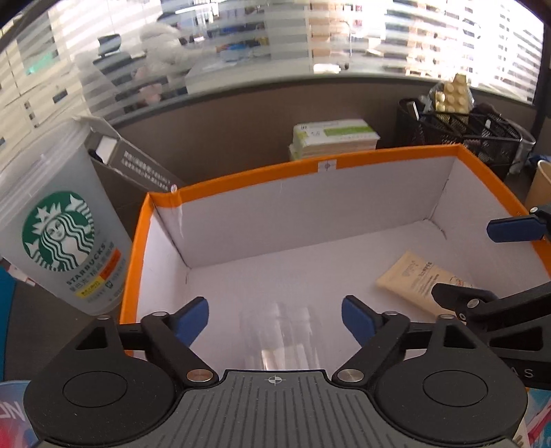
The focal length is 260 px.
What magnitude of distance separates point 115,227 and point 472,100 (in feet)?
1.64

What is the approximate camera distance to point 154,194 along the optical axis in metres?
0.18

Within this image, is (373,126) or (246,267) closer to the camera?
(246,267)

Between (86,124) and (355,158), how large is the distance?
0.23m

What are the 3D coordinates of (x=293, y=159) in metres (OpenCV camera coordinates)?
(0.020, -0.096, 0.305)

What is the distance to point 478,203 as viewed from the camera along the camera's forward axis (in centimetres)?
18.4

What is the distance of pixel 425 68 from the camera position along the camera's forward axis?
0.810 feet

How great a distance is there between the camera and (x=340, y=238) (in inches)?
10.32

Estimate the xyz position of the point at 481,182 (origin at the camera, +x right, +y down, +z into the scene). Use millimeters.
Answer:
(185, -50, 174)

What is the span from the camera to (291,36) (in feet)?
0.71

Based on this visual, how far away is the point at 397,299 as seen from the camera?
208 mm

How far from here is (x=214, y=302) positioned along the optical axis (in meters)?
0.23

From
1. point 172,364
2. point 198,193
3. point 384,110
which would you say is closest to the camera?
point 172,364

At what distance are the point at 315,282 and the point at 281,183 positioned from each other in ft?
0.32

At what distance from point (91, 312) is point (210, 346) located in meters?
0.15

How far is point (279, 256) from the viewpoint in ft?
0.84

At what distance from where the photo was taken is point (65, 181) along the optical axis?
0.468ft

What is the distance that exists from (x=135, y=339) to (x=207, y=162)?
10.81 inches

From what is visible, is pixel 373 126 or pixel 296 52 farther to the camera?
pixel 373 126

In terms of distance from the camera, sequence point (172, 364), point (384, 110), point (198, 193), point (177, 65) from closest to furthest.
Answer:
point (172, 364), point (198, 193), point (177, 65), point (384, 110)

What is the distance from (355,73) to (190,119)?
20.6 centimetres

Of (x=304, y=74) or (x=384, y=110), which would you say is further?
(x=384, y=110)

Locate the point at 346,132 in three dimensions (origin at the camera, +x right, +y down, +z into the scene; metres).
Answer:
(0.083, -0.125, 0.279)
